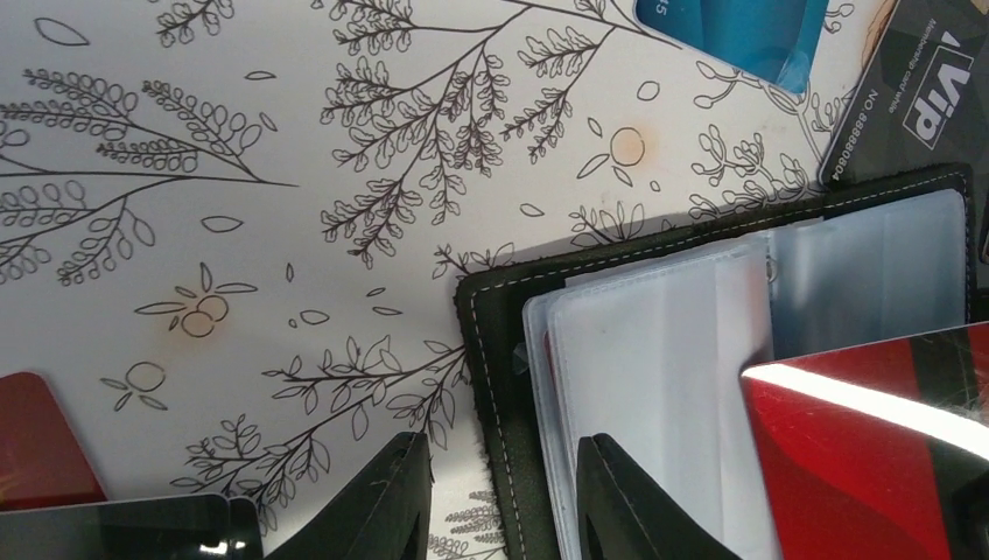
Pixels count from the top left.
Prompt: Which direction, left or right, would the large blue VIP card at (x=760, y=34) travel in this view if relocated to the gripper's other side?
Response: left

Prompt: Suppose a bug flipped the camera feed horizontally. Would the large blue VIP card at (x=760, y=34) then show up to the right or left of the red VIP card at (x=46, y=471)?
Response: left

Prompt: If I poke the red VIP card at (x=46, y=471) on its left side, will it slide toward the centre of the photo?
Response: yes

